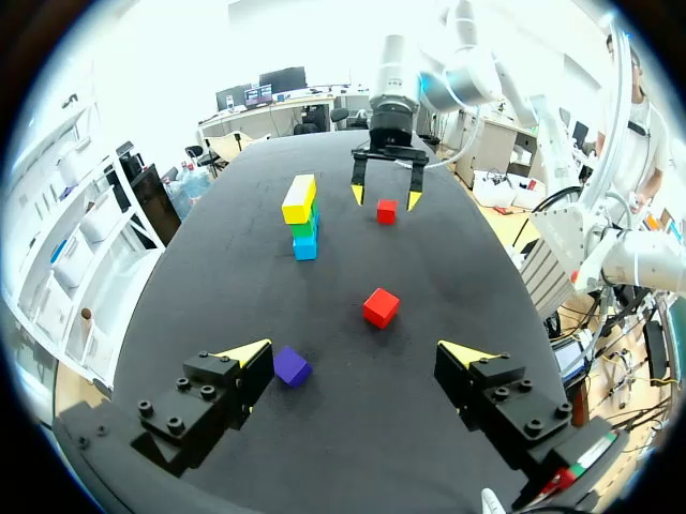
**Question:** width of the red cube near column 382, row 305?
A. 4 centimeters
B. 8 centimeters
**Answer:** A

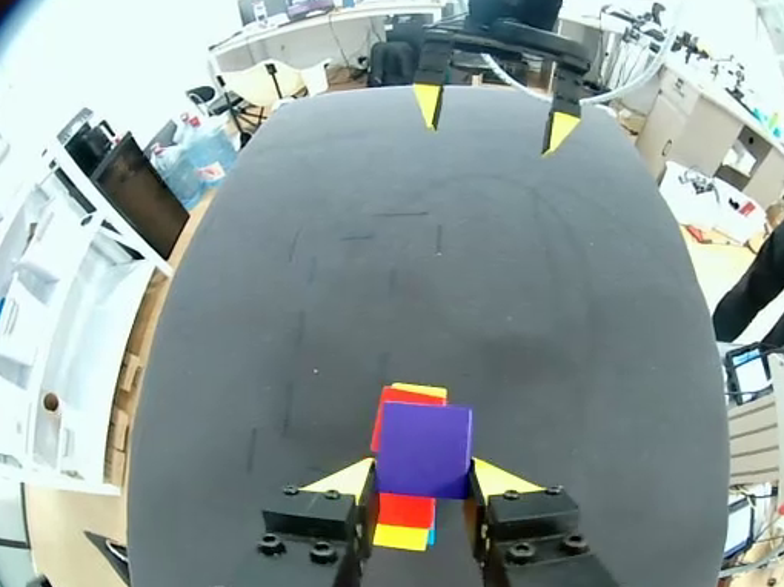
**Question:** width of the purple cube? Round it.
**Answer:** 3 centimeters

